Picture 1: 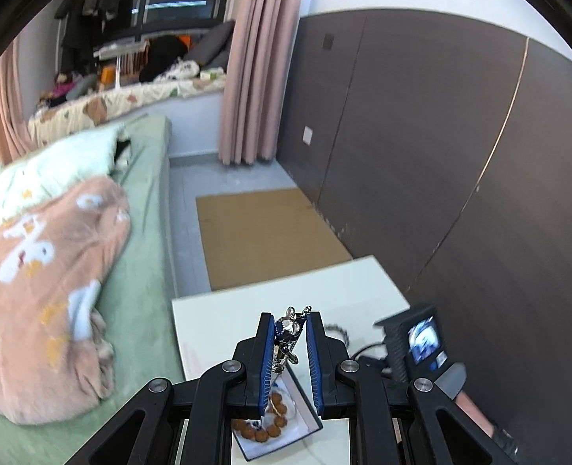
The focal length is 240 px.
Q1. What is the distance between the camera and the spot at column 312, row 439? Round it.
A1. Around 10 in.

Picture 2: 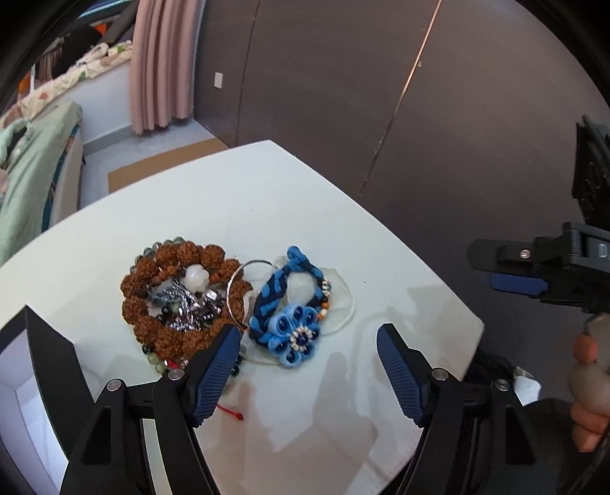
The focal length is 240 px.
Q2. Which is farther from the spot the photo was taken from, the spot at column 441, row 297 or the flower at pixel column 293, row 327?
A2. The spot at column 441, row 297.

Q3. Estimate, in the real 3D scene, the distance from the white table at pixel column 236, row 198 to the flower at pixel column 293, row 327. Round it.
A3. Around 6 in.

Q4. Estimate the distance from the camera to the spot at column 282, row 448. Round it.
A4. Around 4 in.

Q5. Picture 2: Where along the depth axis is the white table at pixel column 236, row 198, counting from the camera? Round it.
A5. Around 9 in.

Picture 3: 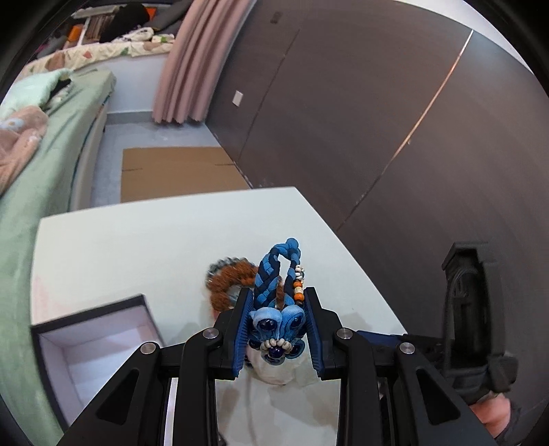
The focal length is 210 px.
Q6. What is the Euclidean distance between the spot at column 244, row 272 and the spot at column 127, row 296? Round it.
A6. Around 5 in.

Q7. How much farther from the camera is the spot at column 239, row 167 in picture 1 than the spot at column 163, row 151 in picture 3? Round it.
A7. 27 in.

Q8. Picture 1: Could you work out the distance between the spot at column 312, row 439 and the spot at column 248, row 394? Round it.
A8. Around 12 in.

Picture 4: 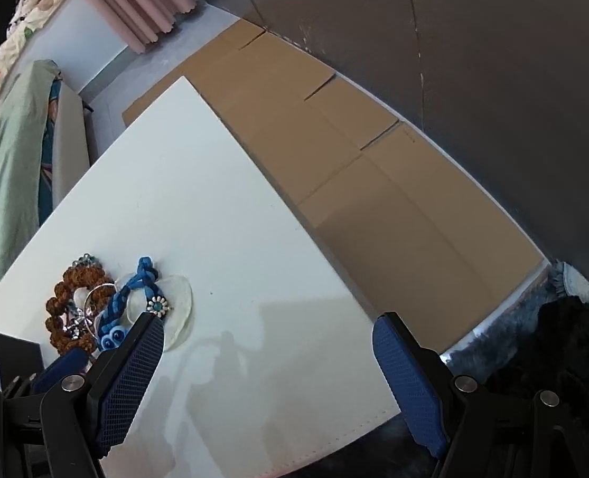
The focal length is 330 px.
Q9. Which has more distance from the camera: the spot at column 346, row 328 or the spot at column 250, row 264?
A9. The spot at column 250, row 264.

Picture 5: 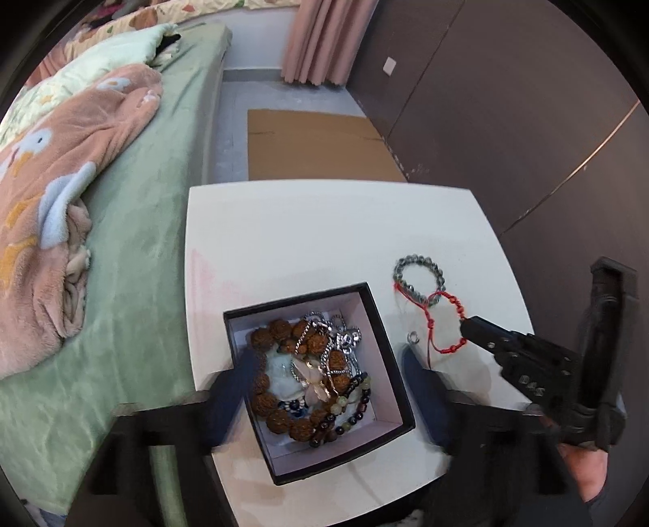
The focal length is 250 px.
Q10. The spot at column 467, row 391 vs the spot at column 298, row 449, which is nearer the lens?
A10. The spot at column 298, row 449.

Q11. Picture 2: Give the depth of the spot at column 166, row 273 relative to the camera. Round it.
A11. Around 5 in.

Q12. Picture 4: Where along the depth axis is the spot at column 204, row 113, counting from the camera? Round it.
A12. Around 11 in.

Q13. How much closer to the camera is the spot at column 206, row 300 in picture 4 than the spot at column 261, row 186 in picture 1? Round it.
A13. 54 in.

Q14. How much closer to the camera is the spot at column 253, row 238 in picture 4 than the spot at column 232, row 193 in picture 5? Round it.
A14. 2 in.

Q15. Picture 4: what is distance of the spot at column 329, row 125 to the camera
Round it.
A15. Around 31 in.

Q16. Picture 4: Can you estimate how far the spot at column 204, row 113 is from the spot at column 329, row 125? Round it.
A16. Around 22 in.

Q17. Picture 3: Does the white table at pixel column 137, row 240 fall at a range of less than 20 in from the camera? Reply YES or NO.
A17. YES.

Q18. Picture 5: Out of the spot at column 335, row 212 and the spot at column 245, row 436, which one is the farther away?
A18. The spot at column 335, row 212.

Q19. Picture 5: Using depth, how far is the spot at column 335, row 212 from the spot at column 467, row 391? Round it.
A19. Around 10 in.

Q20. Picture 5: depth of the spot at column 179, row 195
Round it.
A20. Around 10 in.

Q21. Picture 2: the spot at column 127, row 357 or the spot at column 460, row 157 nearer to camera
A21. The spot at column 127, row 357.

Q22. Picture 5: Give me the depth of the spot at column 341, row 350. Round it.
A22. Around 8 in.

